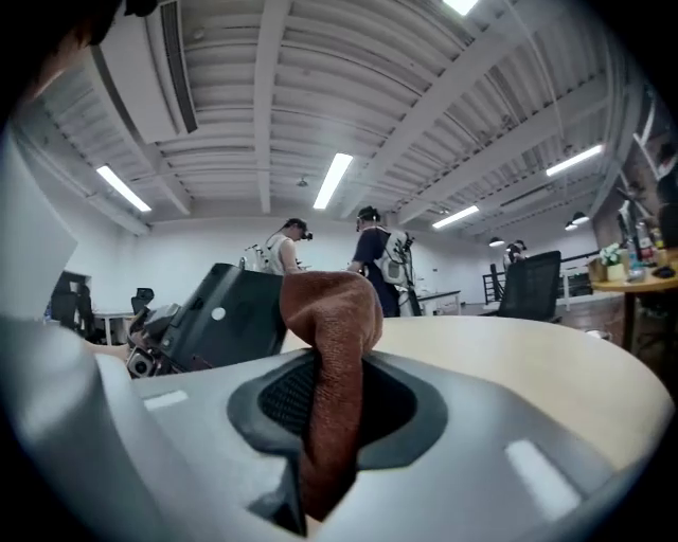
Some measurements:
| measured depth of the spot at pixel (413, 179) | 288 cm |
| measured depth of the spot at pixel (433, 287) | 447 cm |
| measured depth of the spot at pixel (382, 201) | 374 cm |
